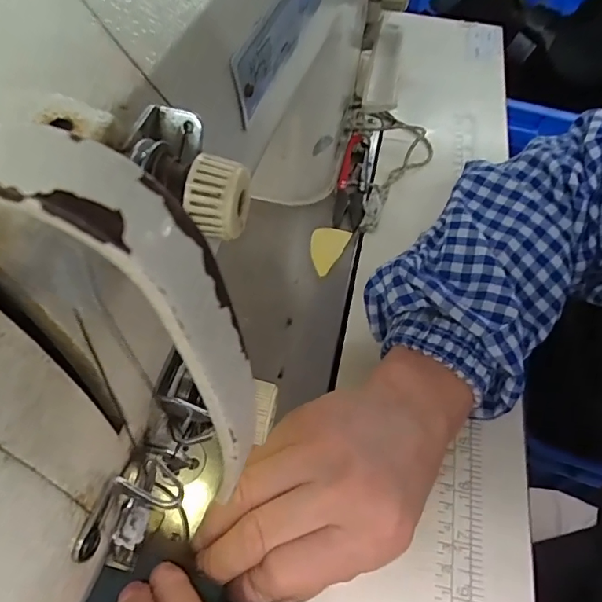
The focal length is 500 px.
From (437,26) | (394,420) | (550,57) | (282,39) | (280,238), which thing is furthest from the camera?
(550,57)

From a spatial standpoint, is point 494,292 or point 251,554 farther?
point 494,292

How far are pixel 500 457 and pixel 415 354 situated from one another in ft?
0.274

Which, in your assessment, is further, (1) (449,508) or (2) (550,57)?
(2) (550,57)

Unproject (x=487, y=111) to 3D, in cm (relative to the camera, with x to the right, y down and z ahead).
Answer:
(22.7, -23.0, 60.6)

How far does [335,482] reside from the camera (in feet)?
0.657

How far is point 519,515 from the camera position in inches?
10.50

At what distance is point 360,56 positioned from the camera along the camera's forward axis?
45.5cm

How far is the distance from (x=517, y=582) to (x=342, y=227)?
0.250 metres

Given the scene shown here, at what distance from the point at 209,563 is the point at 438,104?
0.542m

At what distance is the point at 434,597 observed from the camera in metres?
0.241

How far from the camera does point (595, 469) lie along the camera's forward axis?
25.02 inches

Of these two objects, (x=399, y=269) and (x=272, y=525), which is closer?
(x=272, y=525)

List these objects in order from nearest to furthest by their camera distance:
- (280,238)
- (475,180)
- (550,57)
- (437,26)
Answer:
(475,180) < (280,238) < (437,26) < (550,57)

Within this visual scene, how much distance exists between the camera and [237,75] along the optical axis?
0.141 m

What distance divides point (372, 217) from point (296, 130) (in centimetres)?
8.5

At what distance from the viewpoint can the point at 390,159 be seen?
44.6 centimetres

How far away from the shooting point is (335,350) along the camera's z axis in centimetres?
33.0

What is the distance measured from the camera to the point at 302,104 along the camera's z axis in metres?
0.334

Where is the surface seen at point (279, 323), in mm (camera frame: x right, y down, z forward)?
(-14, 15, 327)

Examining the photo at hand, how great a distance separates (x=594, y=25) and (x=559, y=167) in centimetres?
64.6

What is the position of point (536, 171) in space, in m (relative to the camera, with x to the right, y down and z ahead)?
(0.151, -0.083, 0.319)

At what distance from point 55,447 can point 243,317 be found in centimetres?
23.0
